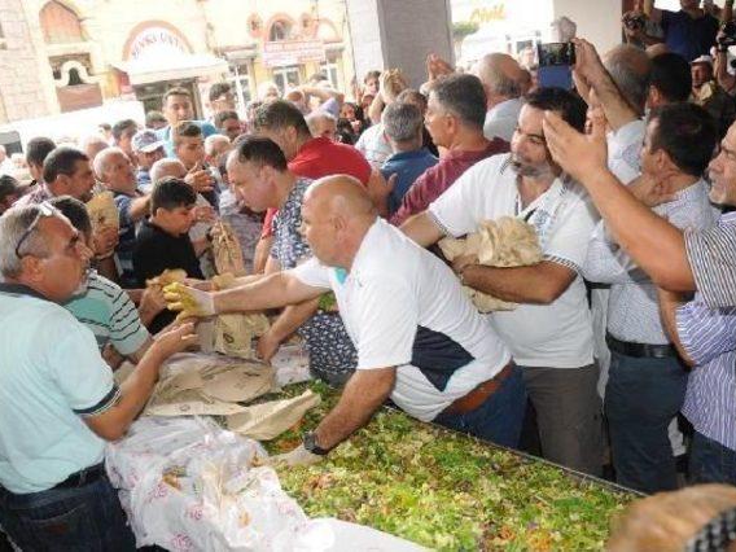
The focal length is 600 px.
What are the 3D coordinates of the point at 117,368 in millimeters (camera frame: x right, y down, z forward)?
(-1378, 509, 3244)

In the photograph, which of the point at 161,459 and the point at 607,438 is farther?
the point at 607,438

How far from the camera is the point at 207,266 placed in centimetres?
509

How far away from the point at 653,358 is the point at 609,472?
4.44 feet

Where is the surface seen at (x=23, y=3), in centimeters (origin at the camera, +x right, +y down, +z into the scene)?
(-971, -770, 1659)

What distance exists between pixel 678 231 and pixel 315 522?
4.91 feet

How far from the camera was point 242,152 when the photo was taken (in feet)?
11.5

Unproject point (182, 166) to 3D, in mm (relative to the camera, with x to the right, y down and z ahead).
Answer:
(-1715, -1009, 5462)

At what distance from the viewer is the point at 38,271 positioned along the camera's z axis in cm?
239

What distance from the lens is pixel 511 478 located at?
2297mm

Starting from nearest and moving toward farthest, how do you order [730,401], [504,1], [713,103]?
[730,401] < [713,103] < [504,1]

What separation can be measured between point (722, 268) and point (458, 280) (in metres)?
1.41

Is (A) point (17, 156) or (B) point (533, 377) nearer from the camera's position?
(B) point (533, 377)

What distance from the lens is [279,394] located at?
3167mm

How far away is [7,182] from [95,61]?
1461 cm

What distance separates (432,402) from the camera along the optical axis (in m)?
2.85

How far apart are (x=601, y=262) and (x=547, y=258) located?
238 mm

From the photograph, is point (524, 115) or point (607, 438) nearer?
point (524, 115)

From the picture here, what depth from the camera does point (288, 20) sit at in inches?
910

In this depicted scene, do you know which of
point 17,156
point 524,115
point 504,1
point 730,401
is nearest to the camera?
point 730,401

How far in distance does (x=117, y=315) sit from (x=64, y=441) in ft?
2.51

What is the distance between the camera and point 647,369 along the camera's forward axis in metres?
3.03

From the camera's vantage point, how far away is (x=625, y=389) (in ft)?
10.3
